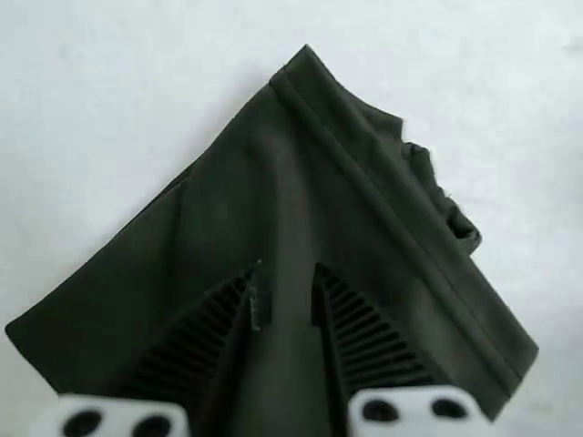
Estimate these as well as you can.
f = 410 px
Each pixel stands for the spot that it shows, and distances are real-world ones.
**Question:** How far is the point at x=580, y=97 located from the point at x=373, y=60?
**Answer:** It's about 94 mm.

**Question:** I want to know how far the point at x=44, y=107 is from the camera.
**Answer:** Approximately 198 mm.

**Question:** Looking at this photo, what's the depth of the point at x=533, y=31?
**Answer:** Close to 185 mm.

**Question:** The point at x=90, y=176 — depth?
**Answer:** 198 mm or so.

